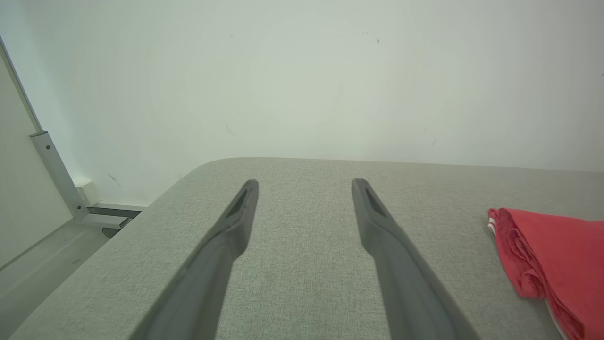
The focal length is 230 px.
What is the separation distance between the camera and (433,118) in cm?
60.5

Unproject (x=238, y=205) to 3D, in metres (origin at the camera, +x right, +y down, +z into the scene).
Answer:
(-0.025, 0.010, 0.090)

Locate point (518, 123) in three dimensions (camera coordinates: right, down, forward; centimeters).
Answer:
(57.5, -15.2, 58.5)

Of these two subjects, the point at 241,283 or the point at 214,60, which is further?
the point at 214,60

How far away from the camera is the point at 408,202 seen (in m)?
0.339

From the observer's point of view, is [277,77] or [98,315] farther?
[277,77]

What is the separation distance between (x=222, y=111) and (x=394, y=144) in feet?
1.634

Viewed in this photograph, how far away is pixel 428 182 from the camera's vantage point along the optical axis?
1.302 feet

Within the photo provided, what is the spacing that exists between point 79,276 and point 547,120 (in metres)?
1.006

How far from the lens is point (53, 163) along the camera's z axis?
67.4 cm

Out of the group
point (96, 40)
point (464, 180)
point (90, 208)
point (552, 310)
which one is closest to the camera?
point (552, 310)

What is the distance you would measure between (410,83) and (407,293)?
631 mm

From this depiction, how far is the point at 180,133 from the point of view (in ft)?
2.287

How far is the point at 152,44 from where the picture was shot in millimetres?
596

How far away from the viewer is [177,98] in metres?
0.653

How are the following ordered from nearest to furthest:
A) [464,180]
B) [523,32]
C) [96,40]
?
[464,180]
[523,32]
[96,40]

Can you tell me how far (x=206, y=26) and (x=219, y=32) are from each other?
0.120 ft

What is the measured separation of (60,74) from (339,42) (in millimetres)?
841

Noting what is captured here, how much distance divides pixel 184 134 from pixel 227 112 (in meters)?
0.163

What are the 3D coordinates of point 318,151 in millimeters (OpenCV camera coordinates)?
(48, -86, 677)

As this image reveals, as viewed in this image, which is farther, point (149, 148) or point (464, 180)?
point (149, 148)

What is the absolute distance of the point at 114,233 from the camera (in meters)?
0.784

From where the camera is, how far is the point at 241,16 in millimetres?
548
